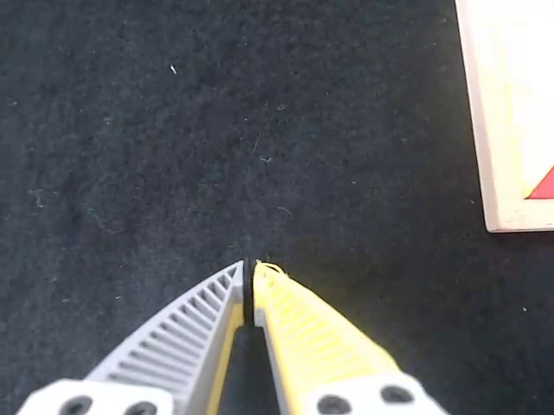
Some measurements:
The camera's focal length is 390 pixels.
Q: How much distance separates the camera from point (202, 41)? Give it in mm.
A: about 155 mm
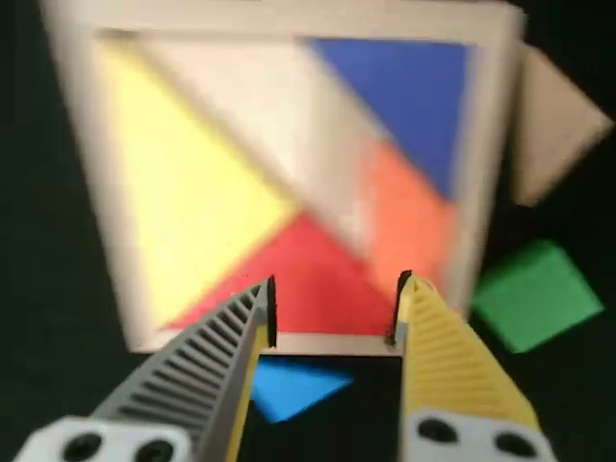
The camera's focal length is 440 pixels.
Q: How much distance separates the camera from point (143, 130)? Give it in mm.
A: about 132 mm
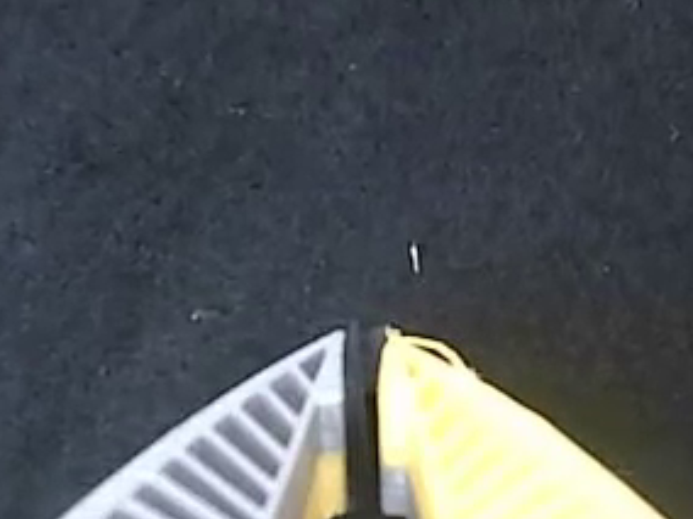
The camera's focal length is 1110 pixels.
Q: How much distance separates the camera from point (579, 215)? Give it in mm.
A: about 170 mm
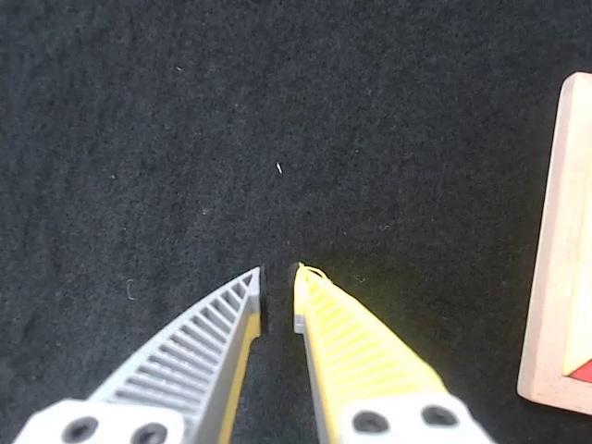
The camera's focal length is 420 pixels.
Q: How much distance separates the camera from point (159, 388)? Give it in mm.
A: about 84 mm
